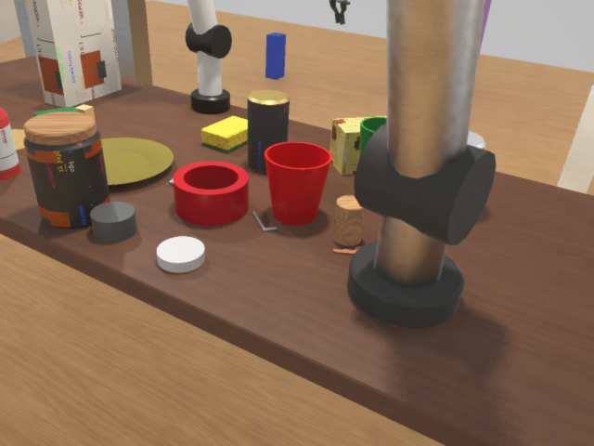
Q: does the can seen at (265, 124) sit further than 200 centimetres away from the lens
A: no
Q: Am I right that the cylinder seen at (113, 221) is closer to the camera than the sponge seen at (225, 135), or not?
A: yes
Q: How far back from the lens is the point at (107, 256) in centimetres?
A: 62.8 centimetres
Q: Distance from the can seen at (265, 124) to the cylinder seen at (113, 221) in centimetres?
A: 28.2 centimetres
